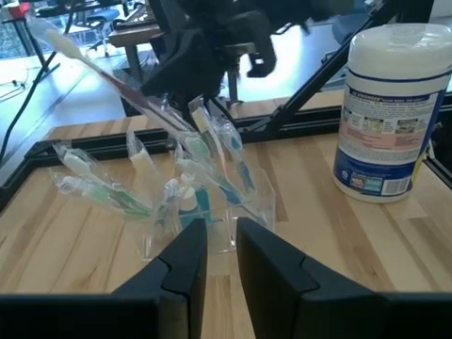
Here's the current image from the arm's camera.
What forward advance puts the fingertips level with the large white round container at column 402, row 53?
About 9.4 in
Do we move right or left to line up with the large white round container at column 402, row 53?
Right
